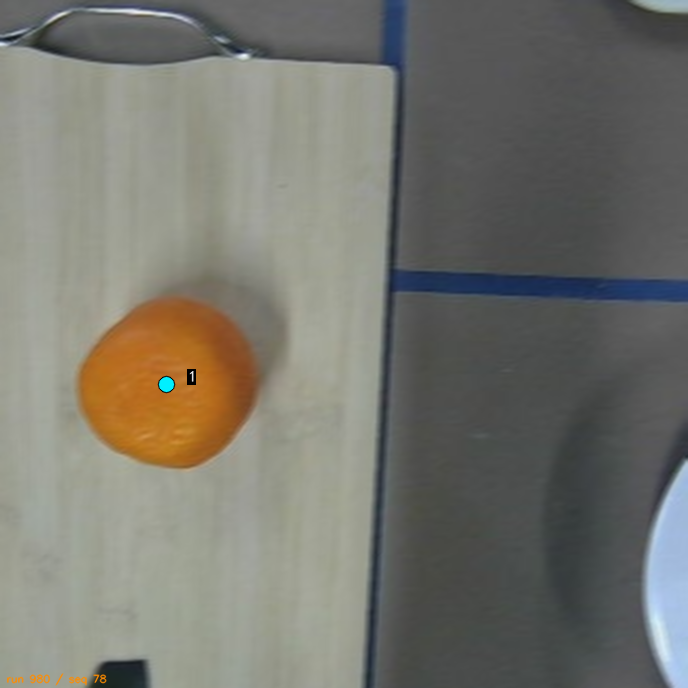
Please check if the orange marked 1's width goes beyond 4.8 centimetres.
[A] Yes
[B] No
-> [A]
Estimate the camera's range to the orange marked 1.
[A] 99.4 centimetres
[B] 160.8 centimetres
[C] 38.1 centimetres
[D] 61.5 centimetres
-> [C]
